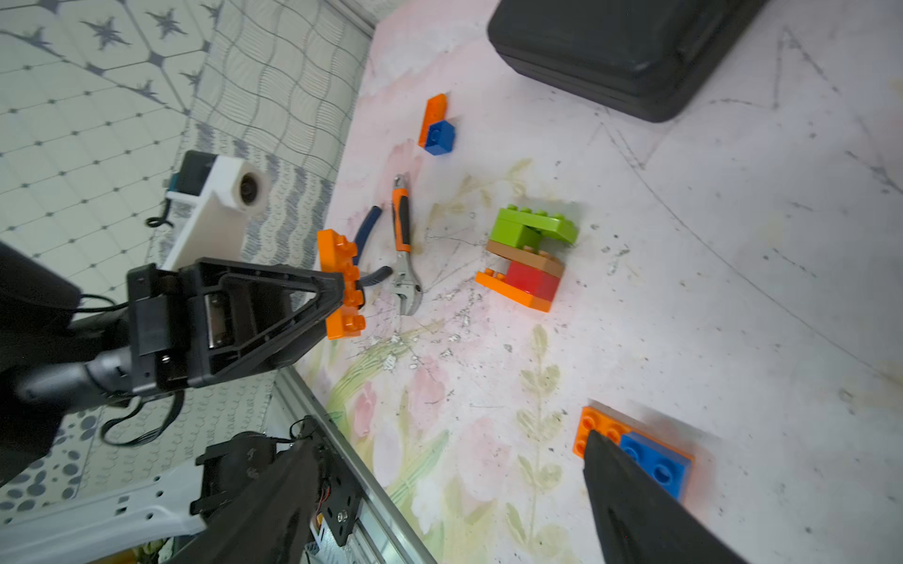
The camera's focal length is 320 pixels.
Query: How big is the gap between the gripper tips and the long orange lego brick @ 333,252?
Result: 138 mm
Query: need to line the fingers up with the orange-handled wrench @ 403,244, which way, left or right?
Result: left
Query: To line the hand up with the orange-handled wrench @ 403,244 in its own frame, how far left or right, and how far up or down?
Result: 61 mm to the left, then 65 mm down
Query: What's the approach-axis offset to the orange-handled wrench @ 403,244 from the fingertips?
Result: 332 mm
